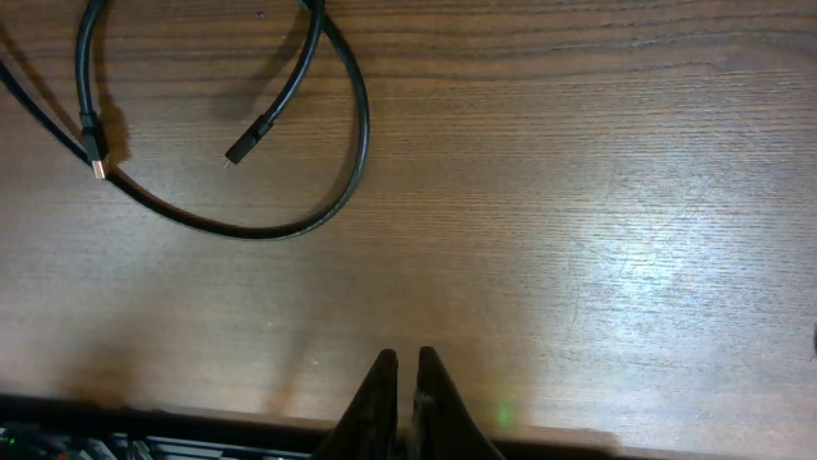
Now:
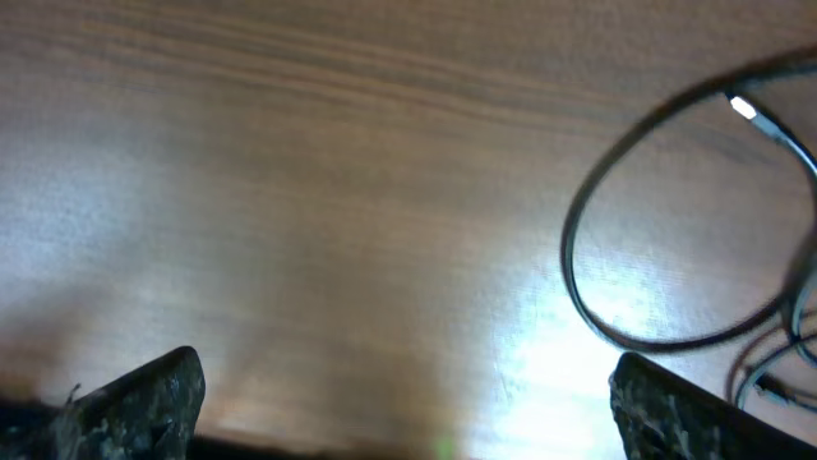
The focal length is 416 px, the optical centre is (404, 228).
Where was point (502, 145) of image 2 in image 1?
[508, 105]
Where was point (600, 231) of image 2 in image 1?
[649, 186]
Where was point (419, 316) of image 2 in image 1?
[450, 302]
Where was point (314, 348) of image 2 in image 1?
[351, 343]
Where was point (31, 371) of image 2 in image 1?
[113, 386]
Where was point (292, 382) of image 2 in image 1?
[339, 375]
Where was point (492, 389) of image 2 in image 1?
[543, 362]
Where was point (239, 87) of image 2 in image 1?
[197, 99]
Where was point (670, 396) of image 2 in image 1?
on the gripper
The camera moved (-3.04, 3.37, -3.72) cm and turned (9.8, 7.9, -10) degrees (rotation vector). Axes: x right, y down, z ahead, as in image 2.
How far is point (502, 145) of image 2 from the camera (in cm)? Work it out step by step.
In image 1: (508, 105)
Lens distortion: small
With the camera's turn undone = (508, 105) rotated by (-9.8, -7.9, 10) degrees = (459, 195)
Parallax in y = 195 − 145 = 50 px
Pixels from centre = 195 − 228 = -33 px
Depth = (focal length × move down − pixels from centre × move ahead) ÷ parallax = (416 × 3.37 − (-33) × (-3.72)) ÷ 50 = (1401.92 − 122.76) ÷ 50 = 1279.16 ÷ 50 = 25.6 cm
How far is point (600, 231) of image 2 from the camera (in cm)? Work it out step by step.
In image 1: (649, 186)
Lens distortion: small
With the camera's turn undone = (649, 186) rotated by (-9.8, -7.9, 10) degrees = (576, 293)
Parallax in y = 293 − 231 = 62 px
Pixels from centre = 293 − 228 = 65 px
Depth = (focal length × move down − pixels from centre × move ahead) ÷ parallax = (416 × 3.37 − 65 × (-3.72)) ÷ 62 = (1401.92 − (-241.8)) ÷ 62 = 1643.72 ÷ 62 = 26.5 cm
